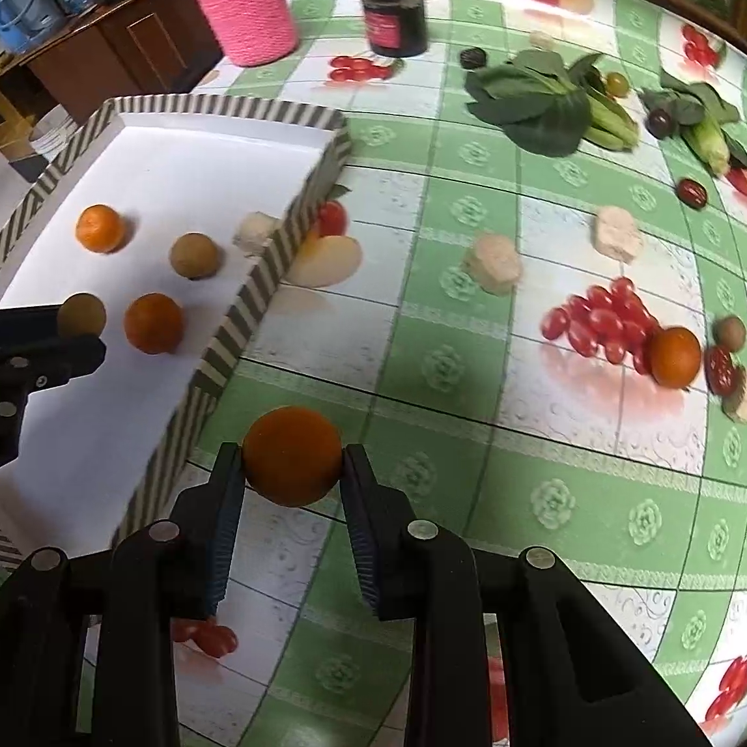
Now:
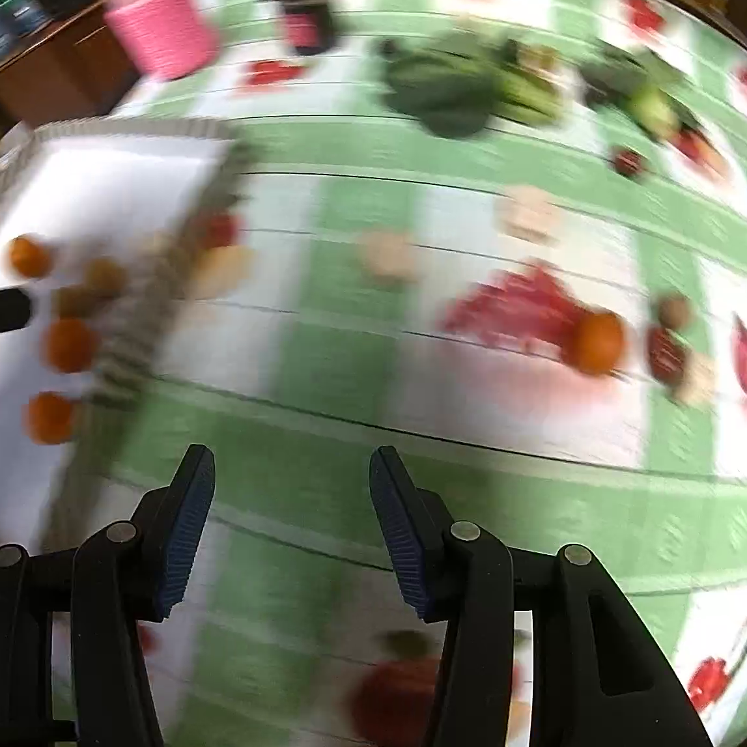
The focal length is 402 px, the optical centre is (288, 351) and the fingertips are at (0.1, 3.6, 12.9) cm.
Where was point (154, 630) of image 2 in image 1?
[233, 628]
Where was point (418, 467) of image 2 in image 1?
[513, 462]
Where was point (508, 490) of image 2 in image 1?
[591, 487]
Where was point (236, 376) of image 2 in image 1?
[339, 365]
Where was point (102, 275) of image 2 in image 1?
[191, 253]
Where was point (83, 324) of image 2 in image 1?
[173, 301]
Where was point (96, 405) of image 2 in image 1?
[192, 387]
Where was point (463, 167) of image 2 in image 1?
[549, 181]
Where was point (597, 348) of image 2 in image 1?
[673, 360]
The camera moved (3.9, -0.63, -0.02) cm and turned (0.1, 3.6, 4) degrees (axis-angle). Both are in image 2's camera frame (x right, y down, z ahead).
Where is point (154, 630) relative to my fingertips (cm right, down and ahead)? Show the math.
Same point in image 1: (233, 628)
Lens distortion: too large to triangulate
Depth ≈ 15.9 cm
Right of the camera ≈ -6.8 cm
Down from the camera ≈ 14.1 cm
Offset = (right, down, depth) - fingertips = (-6.8, 14.1, 15.9) - (0.1, 3.6, 12.9) = (-6.9, 10.5, 3.0) cm
Would closing now pinch that exact spot? no
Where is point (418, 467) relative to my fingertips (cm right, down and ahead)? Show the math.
Same point in image 1: (513, 462)
Lens distortion: too large to triangulate
Depth ≈ 16.1 cm
Right of the camera ≈ 5.6 cm
Down from the camera ≈ 5.0 cm
Offset = (right, down, depth) - fingertips = (5.6, 5.0, 16.1) - (0.1, 3.6, 12.9) = (5.5, 1.4, 3.2) cm
Would closing now pinch that exact spot? no
